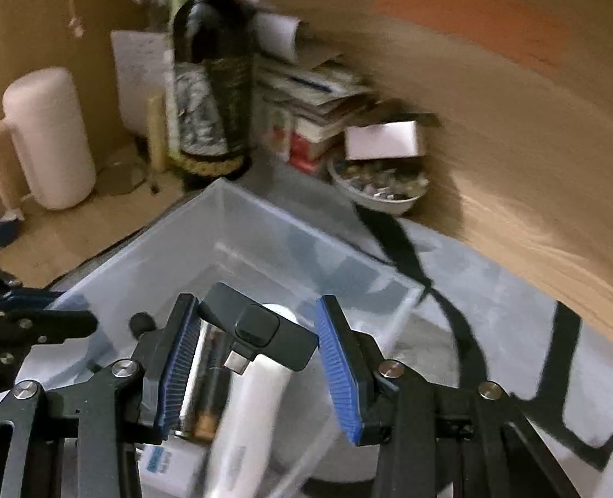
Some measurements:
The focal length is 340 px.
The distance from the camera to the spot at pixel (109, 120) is 36 cm.
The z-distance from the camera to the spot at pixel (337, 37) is 34 cm.
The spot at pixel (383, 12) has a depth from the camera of 29 cm.
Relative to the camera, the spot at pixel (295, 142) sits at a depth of 33 cm.
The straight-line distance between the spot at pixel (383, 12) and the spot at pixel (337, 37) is 7 cm.
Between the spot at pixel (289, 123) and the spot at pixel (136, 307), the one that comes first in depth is the spot at pixel (136, 307).
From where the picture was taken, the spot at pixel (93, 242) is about 29 cm away.
